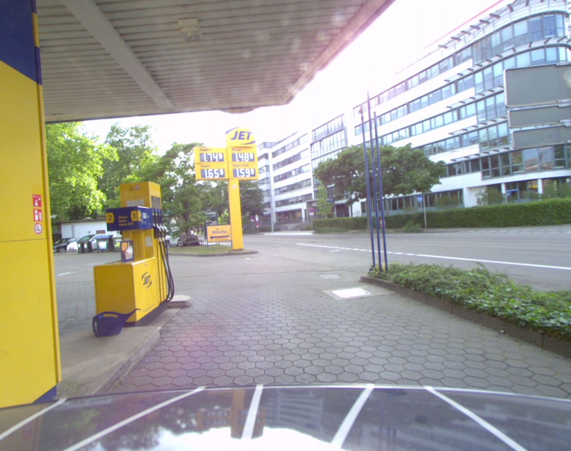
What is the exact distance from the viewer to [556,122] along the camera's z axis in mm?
6603

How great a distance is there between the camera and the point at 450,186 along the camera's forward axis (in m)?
40.5

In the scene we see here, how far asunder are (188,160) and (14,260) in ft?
88.1

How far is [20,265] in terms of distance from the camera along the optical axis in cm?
233

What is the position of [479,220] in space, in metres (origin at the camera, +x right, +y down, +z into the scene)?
(16.29, -0.47, 29.18)

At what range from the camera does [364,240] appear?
2566cm

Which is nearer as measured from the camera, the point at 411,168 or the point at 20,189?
the point at 20,189

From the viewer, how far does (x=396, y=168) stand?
3205cm

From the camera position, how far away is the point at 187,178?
25247mm

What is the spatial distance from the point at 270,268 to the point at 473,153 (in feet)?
110

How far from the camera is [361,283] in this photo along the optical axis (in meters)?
8.54

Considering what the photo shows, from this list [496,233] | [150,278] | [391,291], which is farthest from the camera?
[496,233]

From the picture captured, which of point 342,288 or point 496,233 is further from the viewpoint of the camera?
point 496,233

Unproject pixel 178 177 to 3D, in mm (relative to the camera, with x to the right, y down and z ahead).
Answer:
(-8429, -3739, 24994)

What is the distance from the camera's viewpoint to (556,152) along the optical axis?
6.64m

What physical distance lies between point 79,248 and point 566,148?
1179 inches

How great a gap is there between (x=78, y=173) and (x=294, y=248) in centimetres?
2594

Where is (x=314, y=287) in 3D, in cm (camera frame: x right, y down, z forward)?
(76, 166, 890)

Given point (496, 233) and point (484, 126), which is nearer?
point (496, 233)

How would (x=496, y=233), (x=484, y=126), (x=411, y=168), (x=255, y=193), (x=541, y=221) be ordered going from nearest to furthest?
1. (x=496, y=233)
2. (x=541, y=221)
3. (x=411, y=168)
4. (x=484, y=126)
5. (x=255, y=193)

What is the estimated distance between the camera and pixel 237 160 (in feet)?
68.0

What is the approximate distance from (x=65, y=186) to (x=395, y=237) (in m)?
32.4

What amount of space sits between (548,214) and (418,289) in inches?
998
